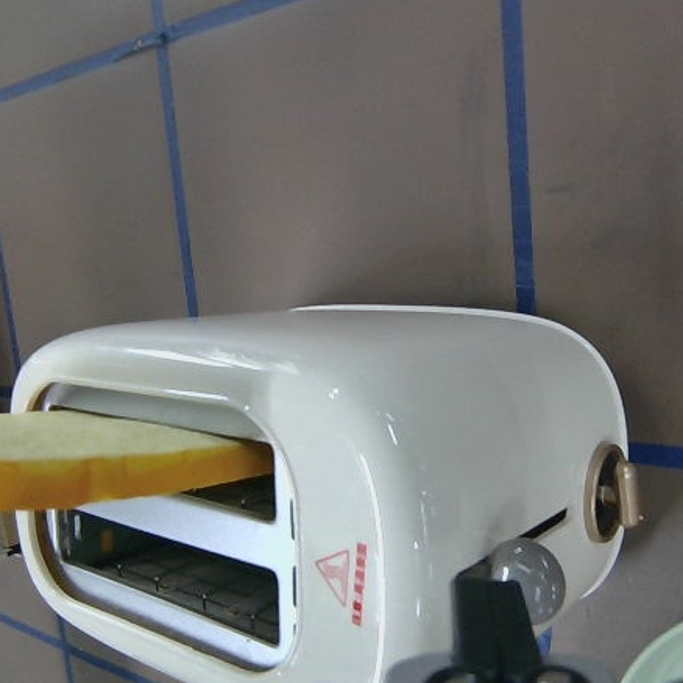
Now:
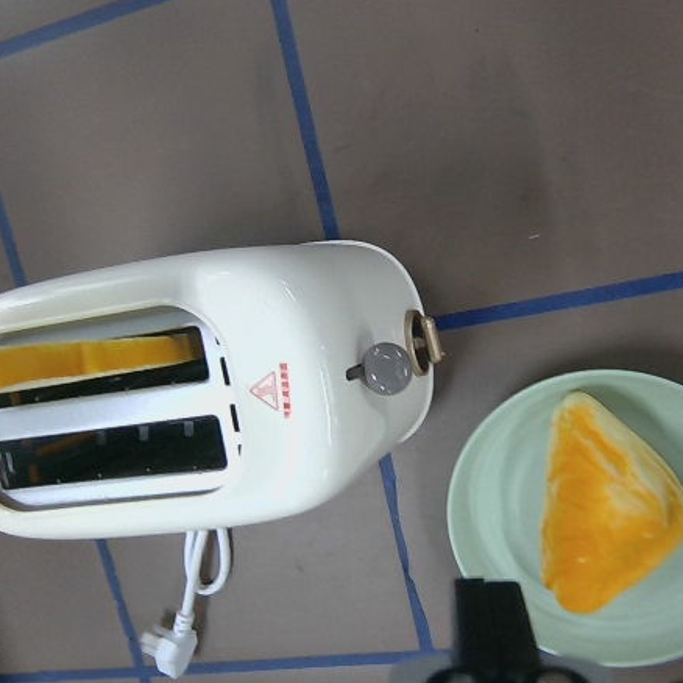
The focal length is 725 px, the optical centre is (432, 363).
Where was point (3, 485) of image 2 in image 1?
[63, 552]
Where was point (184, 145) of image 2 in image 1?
[370, 158]
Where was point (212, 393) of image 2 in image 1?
[276, 541]
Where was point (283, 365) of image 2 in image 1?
[360, 547]
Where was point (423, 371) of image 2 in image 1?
[604, 538]
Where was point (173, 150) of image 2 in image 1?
[358, 162]
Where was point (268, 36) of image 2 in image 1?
[492, 28]
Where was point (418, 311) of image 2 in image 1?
[618, 444]
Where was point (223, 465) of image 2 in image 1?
[275, 642]
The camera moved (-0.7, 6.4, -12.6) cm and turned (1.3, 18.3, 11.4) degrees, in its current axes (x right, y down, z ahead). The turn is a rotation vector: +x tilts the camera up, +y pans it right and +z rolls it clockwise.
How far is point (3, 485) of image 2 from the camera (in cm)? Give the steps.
In image 1: (63, 552)
Lens distortion: small
With the camera's turn undone = (63, 552) rotated by (-1.3, -18.3, -11.4) degrees = (-238, 735)
Disparity in y = 735 - 485 = 250 px
Pixels from centre = 735 - 363 = 372 px
Depth = (focal length * move down - pixels from centre * move ahead) / disparity = (725 * 6.4 - 372 * (-12.6)) / 250 = (4640 - (-4687.2)) / 250 = 9327.2 / 250 = 37.3 cm
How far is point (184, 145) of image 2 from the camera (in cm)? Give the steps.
In image 1: (370, 158)
Lens distortion: small
With the camera's turn undone = (370, 158) rotated by (-1.3, -18.3, -11.4) degrees = (81, 200)
Disparity in x = 81 - 184 = -103 px
Pixels from centre = 81 - 432 = -351 px
Depth = (focal length * move right - pixels from centre * move ahead) / disparity = (725 * (-0.7) - (-351) * (-12.6)) / (-103) = (-507.5 - 4422.6) / (-103) = -4930.1 / (-103) = 47.9 cm
